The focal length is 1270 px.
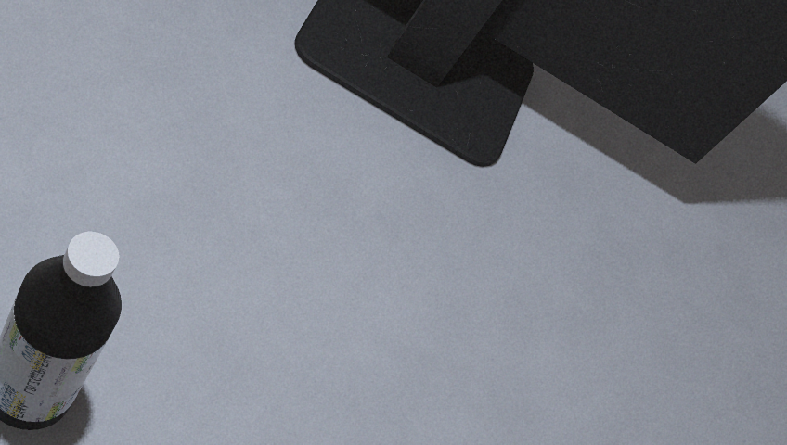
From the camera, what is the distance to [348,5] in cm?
120.6

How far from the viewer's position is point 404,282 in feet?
3.53

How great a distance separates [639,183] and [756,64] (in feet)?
0.68

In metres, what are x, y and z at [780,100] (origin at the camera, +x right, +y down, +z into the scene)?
(0.437, -0.138, 1.434)

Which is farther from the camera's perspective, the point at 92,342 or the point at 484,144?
the point at 484,144

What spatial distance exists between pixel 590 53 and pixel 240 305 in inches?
15.61

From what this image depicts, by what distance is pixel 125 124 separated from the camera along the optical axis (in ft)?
3.41

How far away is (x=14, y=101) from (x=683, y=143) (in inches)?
23.51

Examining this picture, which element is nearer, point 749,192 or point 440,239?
point 440,239

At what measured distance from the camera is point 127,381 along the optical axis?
923mm

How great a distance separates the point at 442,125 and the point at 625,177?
0.679 ft

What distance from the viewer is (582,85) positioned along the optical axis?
117.4 cm

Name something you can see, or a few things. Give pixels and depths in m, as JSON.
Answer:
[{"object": "bottle", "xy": [58, 331], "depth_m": 0.765}]

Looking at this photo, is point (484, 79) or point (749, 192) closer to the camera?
point (484, 79)

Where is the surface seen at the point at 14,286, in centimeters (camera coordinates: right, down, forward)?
(-27.6, 4.7, 92.4)

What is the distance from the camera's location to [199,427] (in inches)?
36.56

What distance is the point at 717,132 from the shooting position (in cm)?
116.1

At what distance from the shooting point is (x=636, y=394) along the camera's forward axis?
1120 millimetres
